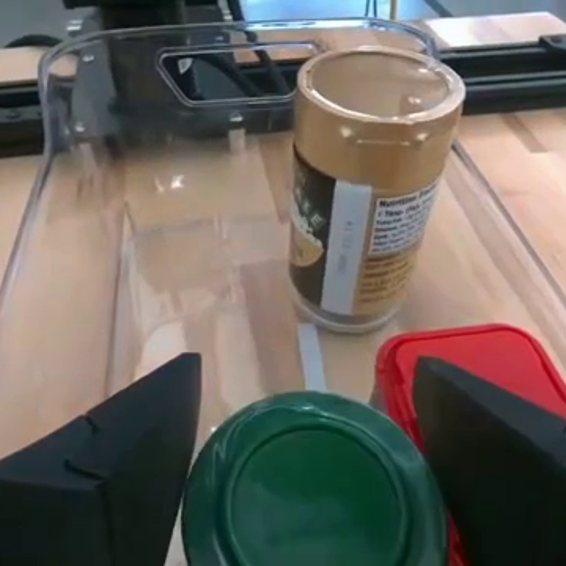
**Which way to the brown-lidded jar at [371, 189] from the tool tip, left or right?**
right

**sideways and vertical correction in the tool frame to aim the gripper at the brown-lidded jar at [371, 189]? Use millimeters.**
25 mm right, 24 mm up

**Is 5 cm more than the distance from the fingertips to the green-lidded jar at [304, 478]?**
yes

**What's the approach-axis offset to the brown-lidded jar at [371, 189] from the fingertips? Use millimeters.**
roughly 84 mm

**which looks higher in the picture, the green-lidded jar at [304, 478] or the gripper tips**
the gripper tips

